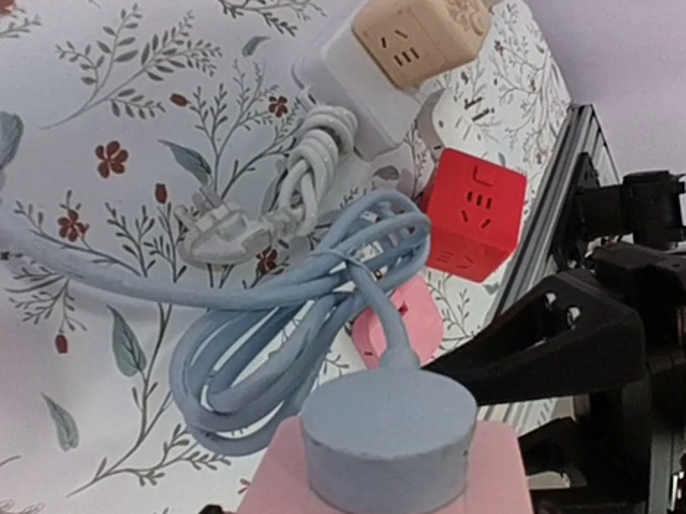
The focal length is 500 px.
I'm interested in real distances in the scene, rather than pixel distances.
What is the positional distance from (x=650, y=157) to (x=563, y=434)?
687 millimetres

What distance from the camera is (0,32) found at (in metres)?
0.172

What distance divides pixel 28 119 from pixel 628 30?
0.689 metres

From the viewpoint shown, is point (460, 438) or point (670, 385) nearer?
point (460, 438)

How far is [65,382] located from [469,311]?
30.0cm

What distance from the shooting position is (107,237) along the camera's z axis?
20.6 cm

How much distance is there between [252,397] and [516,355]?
8.3cm

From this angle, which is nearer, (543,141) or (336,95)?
(336,95)

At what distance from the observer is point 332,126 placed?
268 millimetres

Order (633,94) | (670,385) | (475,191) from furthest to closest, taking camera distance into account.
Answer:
(633,94) > (475,191) > (670,385)

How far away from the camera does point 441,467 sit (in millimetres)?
82

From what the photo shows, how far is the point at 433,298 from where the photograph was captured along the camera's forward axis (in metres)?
0.359

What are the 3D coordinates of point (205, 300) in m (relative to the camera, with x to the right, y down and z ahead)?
(-0.046, 0.014, 0.163)

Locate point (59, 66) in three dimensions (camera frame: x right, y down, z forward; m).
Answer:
(-0.130, -0.087, 0.193)

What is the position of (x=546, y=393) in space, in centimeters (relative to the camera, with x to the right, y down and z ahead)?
(5.9, 4.0, 13.5)

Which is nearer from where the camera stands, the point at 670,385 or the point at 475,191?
the point at 670,385

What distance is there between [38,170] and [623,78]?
717mm

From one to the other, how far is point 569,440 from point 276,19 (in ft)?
0.902

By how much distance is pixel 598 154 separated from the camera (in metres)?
0.664

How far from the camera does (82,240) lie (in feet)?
0.649

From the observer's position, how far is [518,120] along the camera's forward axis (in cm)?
48.6

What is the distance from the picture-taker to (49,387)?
7.11 inches

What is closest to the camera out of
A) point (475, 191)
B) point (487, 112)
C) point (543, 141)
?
point (475, 191)
